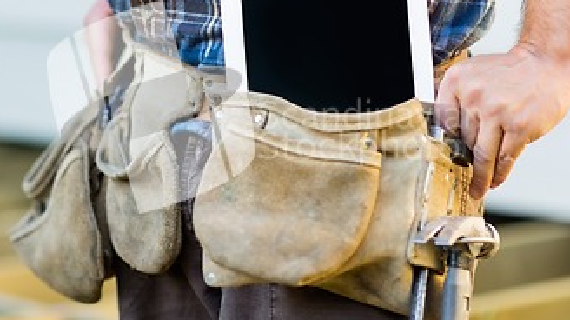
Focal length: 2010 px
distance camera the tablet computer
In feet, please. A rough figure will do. Approx. 6 ft
